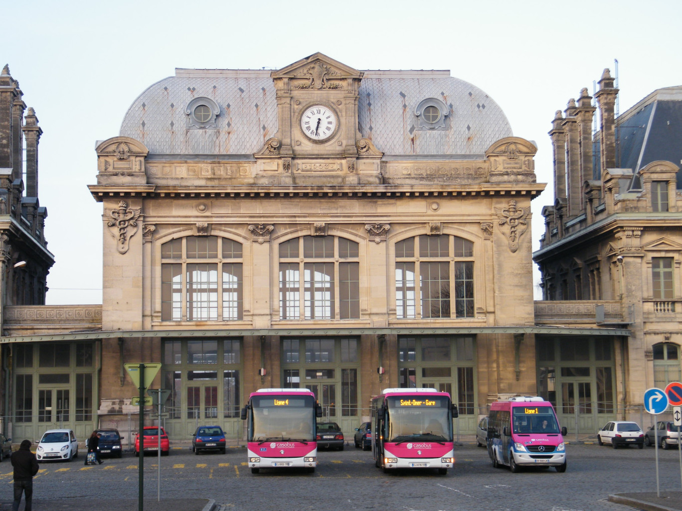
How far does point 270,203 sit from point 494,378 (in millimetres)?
14237

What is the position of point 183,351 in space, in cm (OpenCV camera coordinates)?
(-788, 483, 4850)

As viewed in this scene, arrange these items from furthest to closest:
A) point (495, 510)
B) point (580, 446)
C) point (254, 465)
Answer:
1. point (580, 446)
2. point (254, 465)
3. point (495, 510)

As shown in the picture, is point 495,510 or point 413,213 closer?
point 495,510

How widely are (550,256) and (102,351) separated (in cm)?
3001

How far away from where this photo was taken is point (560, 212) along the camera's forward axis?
203 ft

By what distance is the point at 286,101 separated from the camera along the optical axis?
49.6 meters

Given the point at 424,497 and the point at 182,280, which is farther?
the point at 182,280

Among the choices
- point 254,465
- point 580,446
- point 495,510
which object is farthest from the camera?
point 580,446

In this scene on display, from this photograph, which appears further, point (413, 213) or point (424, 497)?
point (413, 213)

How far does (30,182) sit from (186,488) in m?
41.4

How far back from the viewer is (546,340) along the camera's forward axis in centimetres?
5097

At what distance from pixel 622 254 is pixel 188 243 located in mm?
22389

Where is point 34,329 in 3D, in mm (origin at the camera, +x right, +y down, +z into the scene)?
(-15273, 3691, 48281)

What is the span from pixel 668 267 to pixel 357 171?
17108mm

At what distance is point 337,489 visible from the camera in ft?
84.1

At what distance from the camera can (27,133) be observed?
213 ft

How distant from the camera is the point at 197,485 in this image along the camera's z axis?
27.7m

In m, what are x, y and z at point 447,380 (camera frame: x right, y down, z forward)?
(5.38, 6.31, 48.97)

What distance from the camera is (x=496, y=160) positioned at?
49.5 metres

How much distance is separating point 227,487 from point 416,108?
30.0m

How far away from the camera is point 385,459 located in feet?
97.2

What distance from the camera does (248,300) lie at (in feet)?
158
